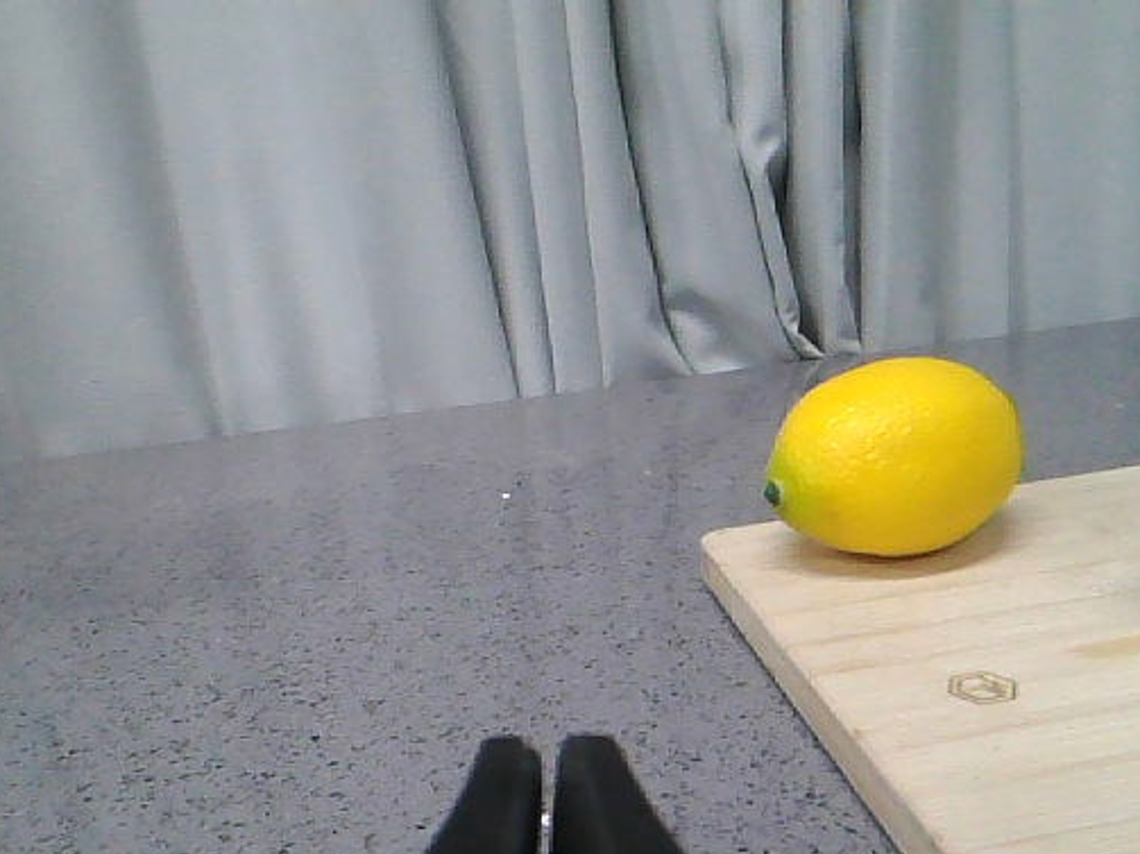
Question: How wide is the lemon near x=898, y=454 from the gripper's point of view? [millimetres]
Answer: approx. 81 millimetres

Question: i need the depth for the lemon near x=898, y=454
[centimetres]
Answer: approx. 34.6 centimetres

